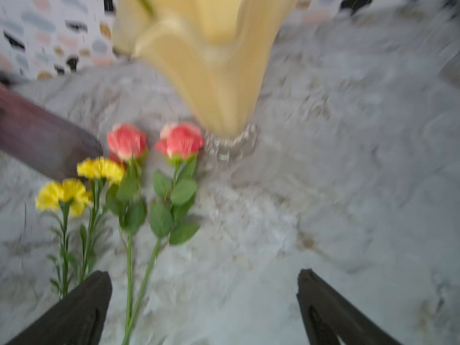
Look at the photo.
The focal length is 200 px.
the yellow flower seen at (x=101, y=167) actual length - 7 cm.
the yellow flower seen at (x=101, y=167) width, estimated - 3 cm.
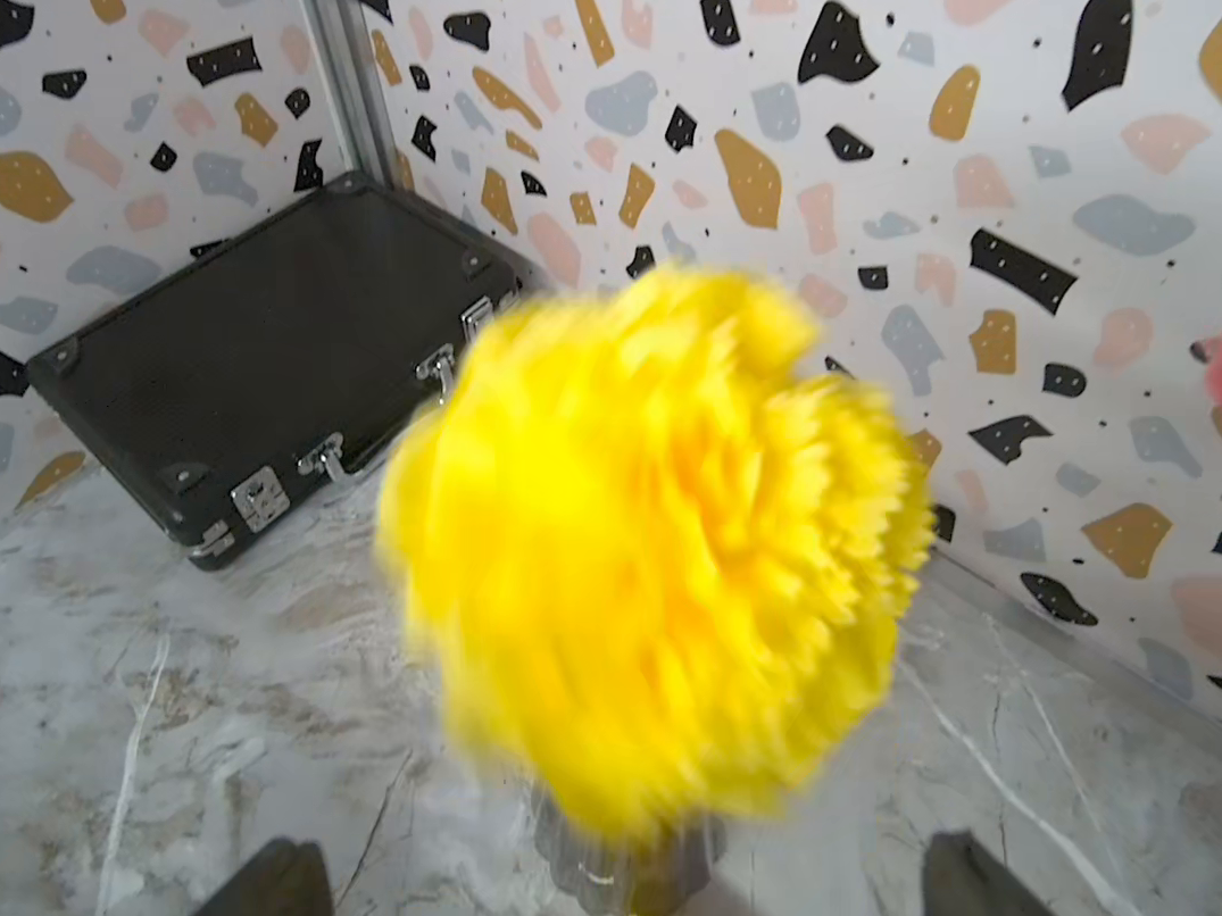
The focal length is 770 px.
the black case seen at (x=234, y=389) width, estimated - 30 cm.
